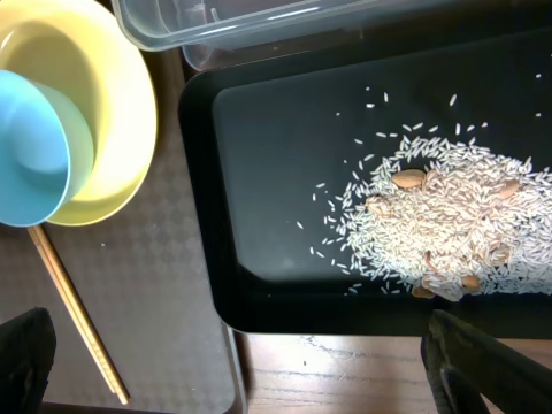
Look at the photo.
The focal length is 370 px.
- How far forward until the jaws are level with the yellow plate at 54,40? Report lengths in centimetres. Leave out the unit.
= 25.3
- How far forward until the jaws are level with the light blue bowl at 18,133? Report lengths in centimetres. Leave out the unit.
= 25.4
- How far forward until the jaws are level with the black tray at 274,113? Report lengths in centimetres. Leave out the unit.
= 19.9
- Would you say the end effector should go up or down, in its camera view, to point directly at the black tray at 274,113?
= up
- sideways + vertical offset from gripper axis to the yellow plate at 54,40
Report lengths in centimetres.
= 14.6 left, 6.8 up
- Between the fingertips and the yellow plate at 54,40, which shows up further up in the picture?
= the yellow plate at 54,40
